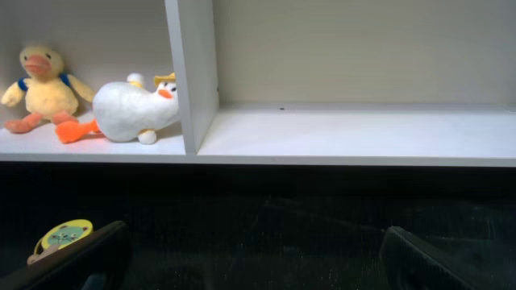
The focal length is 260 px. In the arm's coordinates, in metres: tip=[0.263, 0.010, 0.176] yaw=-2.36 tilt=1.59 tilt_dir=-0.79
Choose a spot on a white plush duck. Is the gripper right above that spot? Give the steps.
White plush duck: at (133, 111)
Going straight down, the gripper lands: below the picture
Gap right in the picture ≈ -0.159 m
Gap up in the picture ≈ 0.234 m
Picture right, in the arm's axes = (cos(yaw), sin(yaw)) = (cos(-2.36), sin(-2.36)) = (-0.710, -0.704)
Picture up, in the arm's axes = (-sin(yaw), cos(yaw)) = (0.704, -0.710)
Move = gap right × picture right + gap up × picture up = -0.159 × (-0.710, -0.704) + 0.234 × (0.704, -0.710) = (0.278, -0.054) m
Goal = tip + move = (0.263, 0.010) + (0.278, -0.054) = (0.541, -0.044) m
Distance to move = √(0.278² + (-0.054)²) = 0.283 m
Lined up (within 0.02 m)? 0.283 ≥ 0.02, so no
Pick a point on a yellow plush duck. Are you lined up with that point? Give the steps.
Yellow plush duck: at (51, 100)
Going straight down, the gripper lands: below the picture
Gap right in the picture ≈ -0.314 m
Gap up in the picture ≈ 0.299 m
Picture right, in the arm's axes = (cos(yaw), sin(yaw)) = (cos(-2.36), sin(-2.36)) = (-0.710, -0.704)
Picture up, in the arm's axes = (-sin(yaw), cos(yaw)) = (0.704, -0.710)
Move = gap right × picture right + gap up × picture up = -0.314 × (-0.710, -0.704) + 0.299 × (0.704, -0.710) = (0.433, 0.009) m
Goal = tip + move = (0.263, 0.010) + (0.433, 0.009) = (0.696, 0.019) m
Distance to move = √(0.433² + 0.009²) = 0.433 m
Lined up (within 0.02 m)? 0.433 ≥ 0.02, so no
